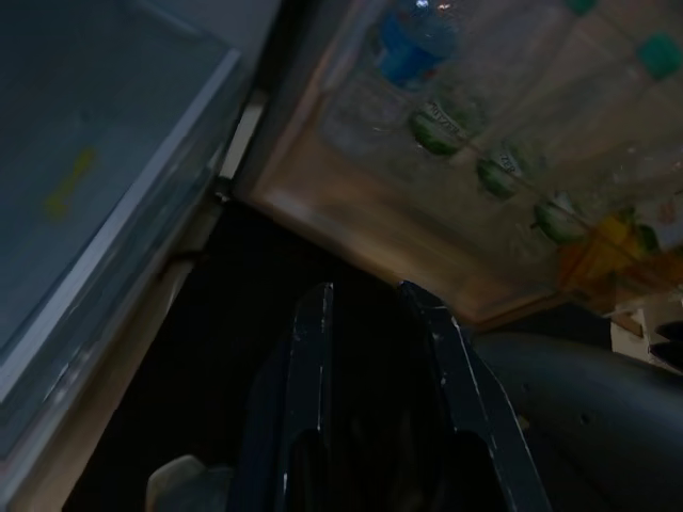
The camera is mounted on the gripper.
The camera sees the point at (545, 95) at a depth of 0.34 meters.
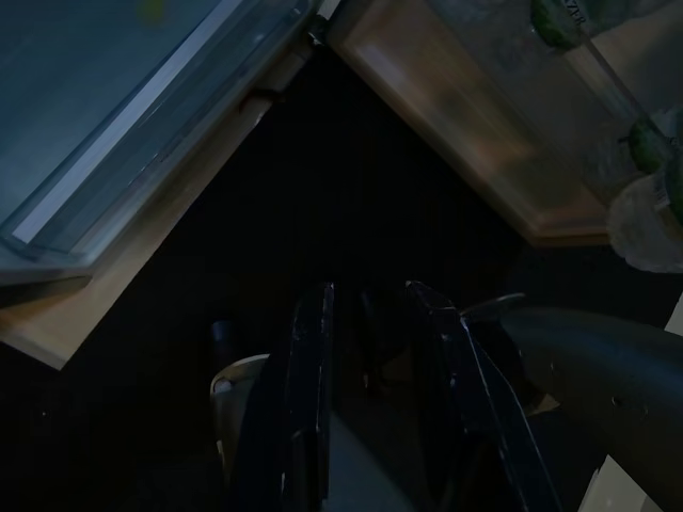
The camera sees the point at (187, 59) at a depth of 0.32 meters.
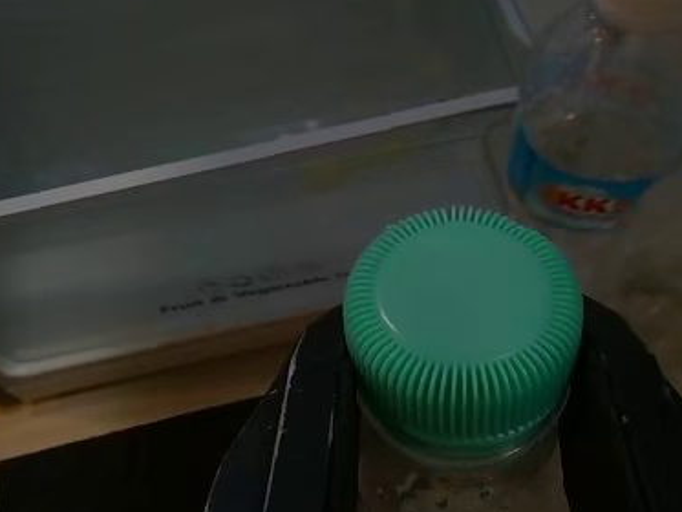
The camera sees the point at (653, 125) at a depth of 0.22 meters.
